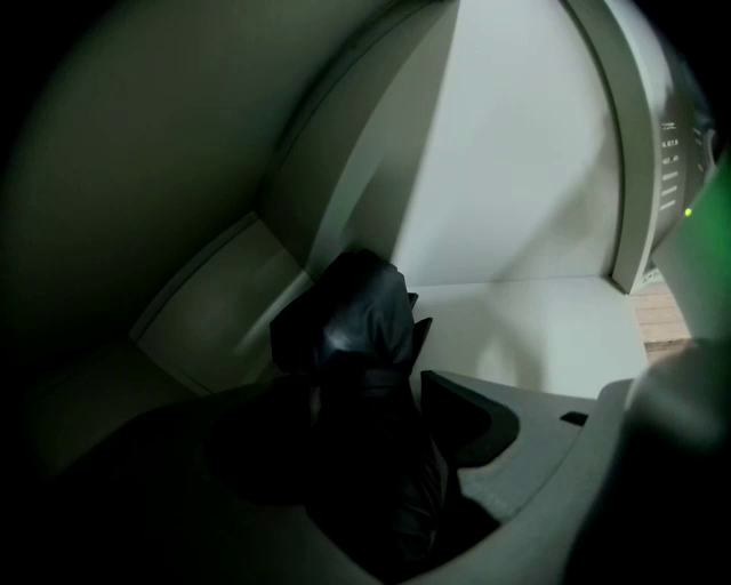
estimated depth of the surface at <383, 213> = 14.9 centimeters
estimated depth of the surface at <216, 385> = 20.9 centimeters
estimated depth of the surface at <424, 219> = 13.4 centimeters
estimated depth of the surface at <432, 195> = 11.5 centimeters
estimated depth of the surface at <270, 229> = 27.6 centimeters
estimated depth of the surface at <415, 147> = 9.5 centimeters
